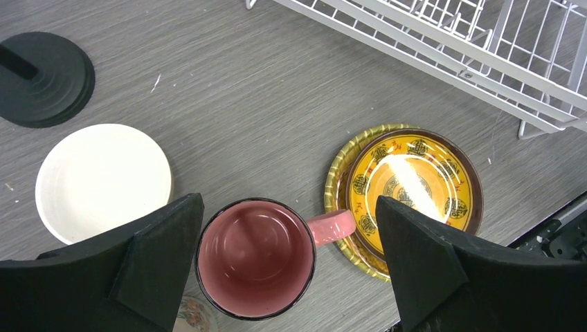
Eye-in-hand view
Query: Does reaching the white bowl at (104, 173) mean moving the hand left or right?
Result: Left for the white bowl at (104, 173).
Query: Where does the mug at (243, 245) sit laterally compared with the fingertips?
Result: 4.9 cm to the left or so.
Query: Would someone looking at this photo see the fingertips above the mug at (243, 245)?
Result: Yes.
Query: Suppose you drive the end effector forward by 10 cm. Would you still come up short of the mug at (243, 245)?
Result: No
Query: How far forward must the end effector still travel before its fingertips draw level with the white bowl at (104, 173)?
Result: Approximately 10.5 cm.
